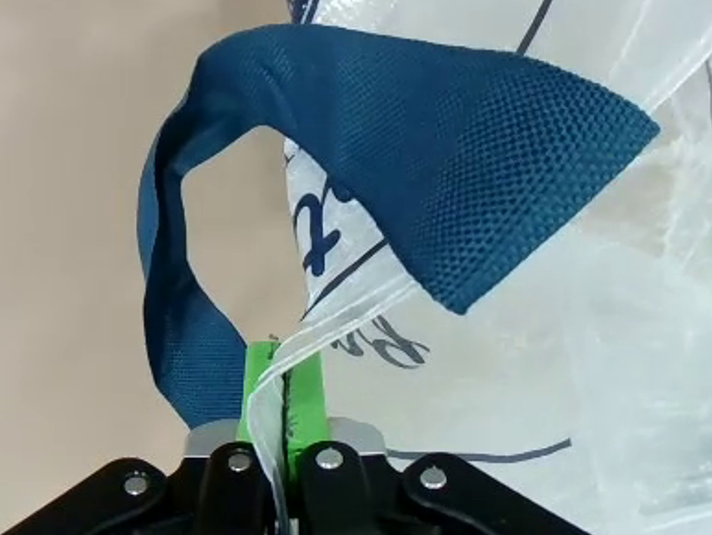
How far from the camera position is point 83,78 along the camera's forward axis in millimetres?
311

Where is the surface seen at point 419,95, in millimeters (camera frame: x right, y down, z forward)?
(13, -35, 135)

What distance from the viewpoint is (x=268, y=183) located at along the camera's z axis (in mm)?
354

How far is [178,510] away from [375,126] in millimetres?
85

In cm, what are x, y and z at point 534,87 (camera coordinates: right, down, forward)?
(3.4, -3.4, 12.2)

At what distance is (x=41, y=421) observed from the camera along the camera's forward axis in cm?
38.2

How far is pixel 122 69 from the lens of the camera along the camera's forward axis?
313 mm

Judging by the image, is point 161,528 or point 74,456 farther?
point 74,456

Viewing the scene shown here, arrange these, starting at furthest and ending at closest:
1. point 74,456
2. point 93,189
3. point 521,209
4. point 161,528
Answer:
1. point 74,456
2. point 93,189
3. point 521,209
4. point 161,528

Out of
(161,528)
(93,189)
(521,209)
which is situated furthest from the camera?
(93,189)

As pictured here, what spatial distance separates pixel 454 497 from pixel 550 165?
62mm

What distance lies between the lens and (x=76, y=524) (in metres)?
0.092

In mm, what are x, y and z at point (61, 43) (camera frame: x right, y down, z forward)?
(-148, -112, 301)

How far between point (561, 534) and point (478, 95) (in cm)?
8.2

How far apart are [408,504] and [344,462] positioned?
1.3 centimetres

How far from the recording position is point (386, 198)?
135mm

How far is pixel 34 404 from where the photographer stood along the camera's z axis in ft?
1.235

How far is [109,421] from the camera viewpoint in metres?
0.391

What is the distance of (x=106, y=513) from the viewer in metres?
0.096

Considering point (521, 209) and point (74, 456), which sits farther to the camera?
point (74, 456)

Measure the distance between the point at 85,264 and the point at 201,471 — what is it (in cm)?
27.3
